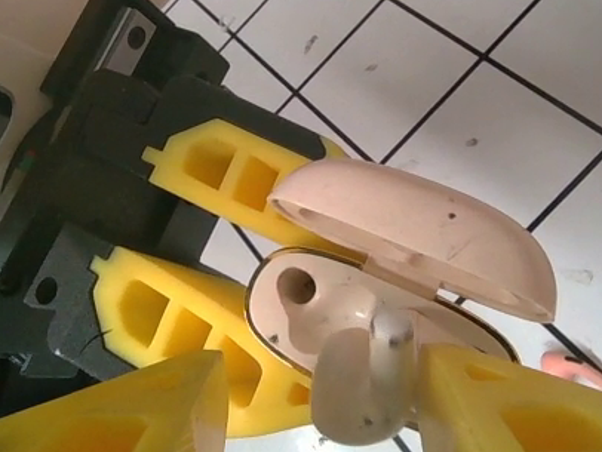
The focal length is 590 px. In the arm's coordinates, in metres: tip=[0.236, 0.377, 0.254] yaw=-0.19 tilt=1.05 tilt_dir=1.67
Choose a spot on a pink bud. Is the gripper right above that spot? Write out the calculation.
Pink bud: pixel (571, 363)
Going straight down, the gripper lands at: (330, 381)
Gap right in the image ≈ 0.019 m
Gap up in the image ≈ 0.036 m
Image right, in the arm's axes = (cos(yaw), sin(yaw)) = (cos(-0.19), sin(-0.19)) = (0.982, -0.189)
Image up, in the arm's axes = (-sin(yaw), cos(yaw)) = (0.189, 0.982)
Move = gap right · image right + gap up · image up = 0.019 · (0.982, -0.189) + 0.036 · (0.189, 0.982) = (0.025, 0.032) m
Target = tip + move = (0.236, 0.377) + (0.025, 0.032) = (0.261, 0.409) m
Distance to move = √(0.025² + 0.032²) = 0.041 m
Lined up (within 0.02 m)? 0.041 ≥ 0.02, so no
